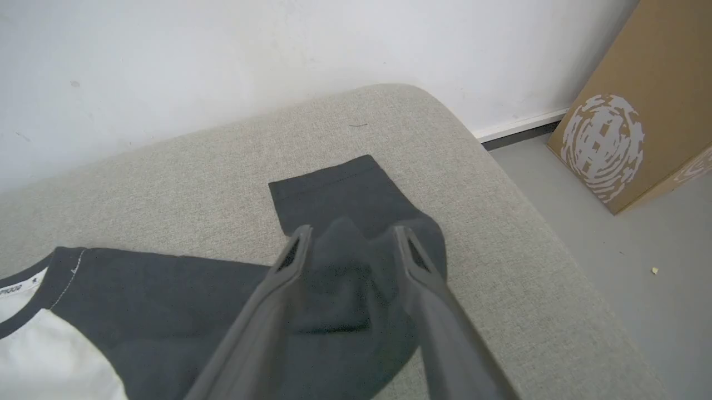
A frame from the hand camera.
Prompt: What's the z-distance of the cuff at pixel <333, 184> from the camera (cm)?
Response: Roughly 25.9 cm

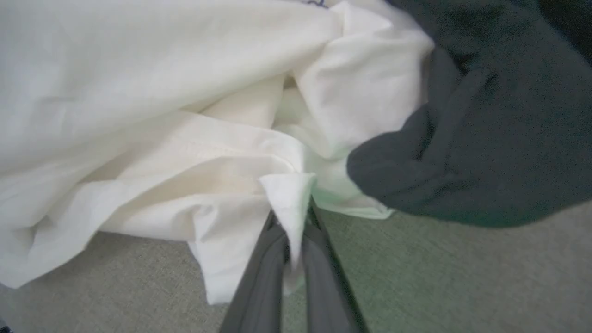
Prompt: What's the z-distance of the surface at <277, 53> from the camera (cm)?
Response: Roughly 10.3 cm

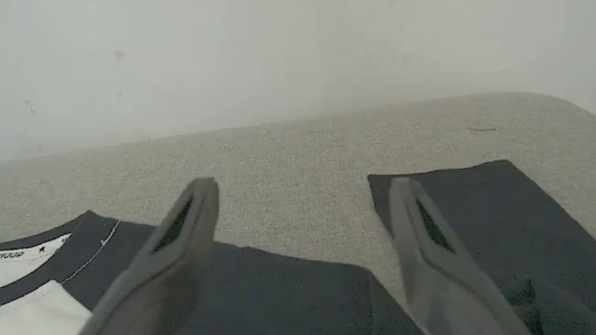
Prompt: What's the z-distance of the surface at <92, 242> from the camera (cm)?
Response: Roughly 27.8 cm

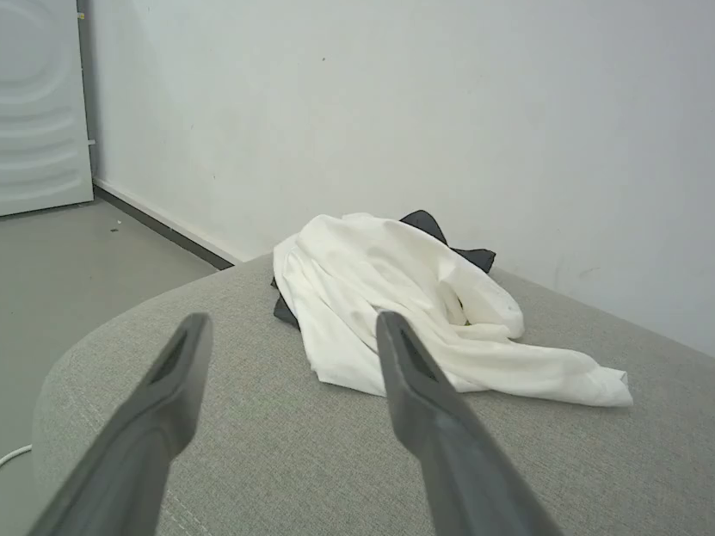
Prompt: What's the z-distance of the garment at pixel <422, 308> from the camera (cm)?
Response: Roughly 33.5 cm

